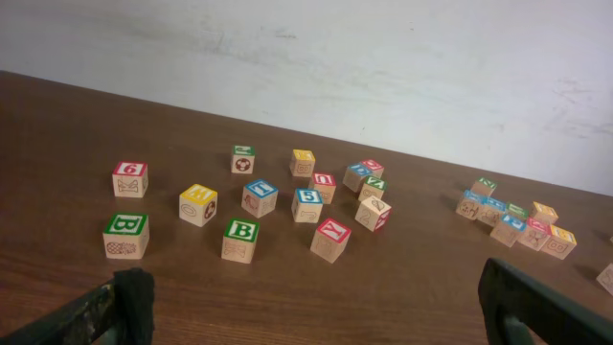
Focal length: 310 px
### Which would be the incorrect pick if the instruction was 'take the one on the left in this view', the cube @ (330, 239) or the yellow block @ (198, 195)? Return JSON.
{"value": "the cube"}

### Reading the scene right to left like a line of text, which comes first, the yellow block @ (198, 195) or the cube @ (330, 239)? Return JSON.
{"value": "the cube"}

